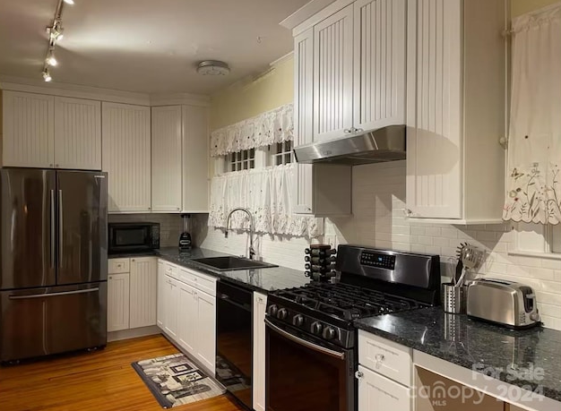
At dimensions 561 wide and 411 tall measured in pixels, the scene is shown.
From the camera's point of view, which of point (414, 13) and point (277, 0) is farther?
point (277, 0)

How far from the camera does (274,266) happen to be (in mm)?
3606

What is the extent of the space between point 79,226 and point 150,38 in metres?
1.99

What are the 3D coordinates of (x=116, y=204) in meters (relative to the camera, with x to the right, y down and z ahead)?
(-1.84, -0.01, 4.71)

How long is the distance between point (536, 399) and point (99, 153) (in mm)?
4465

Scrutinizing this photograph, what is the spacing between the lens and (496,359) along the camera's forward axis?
146cm

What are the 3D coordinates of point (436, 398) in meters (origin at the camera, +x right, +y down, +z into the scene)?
(0.64, 0.79, 1.74)

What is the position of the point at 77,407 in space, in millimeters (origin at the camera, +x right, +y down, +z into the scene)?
(-1459, 1455, 3027)

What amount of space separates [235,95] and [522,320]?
3.43 metres

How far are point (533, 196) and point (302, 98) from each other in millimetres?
1546

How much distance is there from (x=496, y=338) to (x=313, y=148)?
134 cm

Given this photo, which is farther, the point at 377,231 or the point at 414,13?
the point at 377,231

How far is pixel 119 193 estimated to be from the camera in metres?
4.73

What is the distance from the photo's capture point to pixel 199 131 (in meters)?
4.91

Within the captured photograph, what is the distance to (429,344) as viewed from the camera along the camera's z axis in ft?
5.26

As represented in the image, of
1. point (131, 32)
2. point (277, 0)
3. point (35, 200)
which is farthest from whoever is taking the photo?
point (35, 200)

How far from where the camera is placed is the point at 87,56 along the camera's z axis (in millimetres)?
3553

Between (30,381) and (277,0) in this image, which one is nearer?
(277,0)

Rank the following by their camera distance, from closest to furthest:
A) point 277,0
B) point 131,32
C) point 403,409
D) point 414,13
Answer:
point 403,409 → point 414,13 → point 277,0 → point 131,32

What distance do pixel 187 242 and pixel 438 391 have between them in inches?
145

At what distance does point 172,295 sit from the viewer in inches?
164

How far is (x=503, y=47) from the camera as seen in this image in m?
1.94

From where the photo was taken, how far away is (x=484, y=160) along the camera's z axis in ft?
6.16
